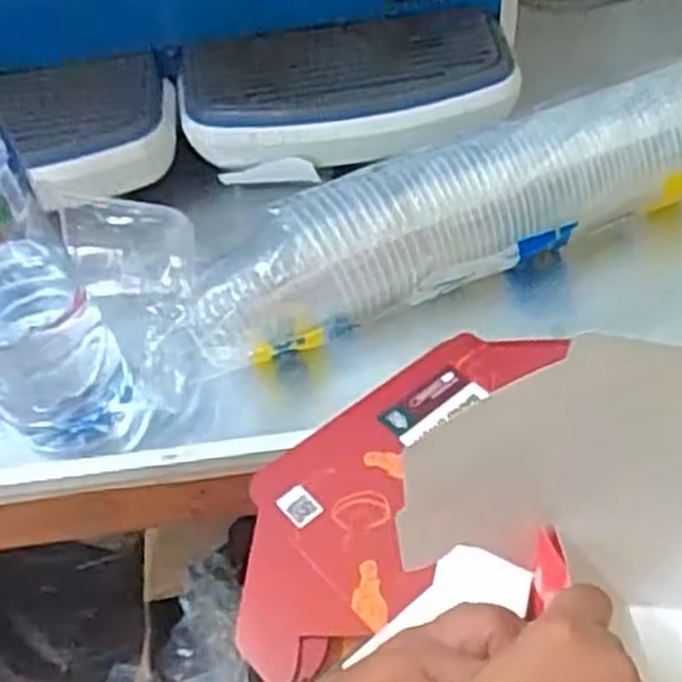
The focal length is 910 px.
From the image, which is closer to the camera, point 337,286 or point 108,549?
point 337,286

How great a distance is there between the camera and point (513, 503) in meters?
0.380

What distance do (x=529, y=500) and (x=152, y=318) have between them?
1.049 ft

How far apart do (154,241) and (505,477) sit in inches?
15.71

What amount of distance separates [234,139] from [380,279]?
0.178 m

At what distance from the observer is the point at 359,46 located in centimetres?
75.8

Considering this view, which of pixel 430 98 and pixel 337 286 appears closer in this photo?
pixel 337 286

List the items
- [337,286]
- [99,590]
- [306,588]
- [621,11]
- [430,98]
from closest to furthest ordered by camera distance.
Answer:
[306,588]
[337,286]
[430,98]
[621,11]
[99,590]

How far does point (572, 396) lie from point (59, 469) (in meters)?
0.398

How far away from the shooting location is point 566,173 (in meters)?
0.640

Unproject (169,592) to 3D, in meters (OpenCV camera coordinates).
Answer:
(-0.209, 0.312, 1.135)

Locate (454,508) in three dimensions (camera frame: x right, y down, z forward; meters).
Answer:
(0.049, 0.072, 0.385)

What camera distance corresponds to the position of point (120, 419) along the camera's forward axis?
624 mm

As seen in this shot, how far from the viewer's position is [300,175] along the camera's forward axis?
0.728 meters

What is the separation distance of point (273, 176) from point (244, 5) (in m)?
0.385

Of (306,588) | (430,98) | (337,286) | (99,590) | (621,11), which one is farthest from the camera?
(99,590)

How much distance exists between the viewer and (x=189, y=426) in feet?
2.063

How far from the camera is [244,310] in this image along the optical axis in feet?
2.011

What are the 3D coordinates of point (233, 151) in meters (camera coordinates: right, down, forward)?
(-0.078, -0.141, 0.718)

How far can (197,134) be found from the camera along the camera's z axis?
2.353ft

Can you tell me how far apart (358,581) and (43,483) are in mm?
233

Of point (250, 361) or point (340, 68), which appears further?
point (340, 68)

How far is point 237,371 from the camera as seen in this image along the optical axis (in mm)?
625
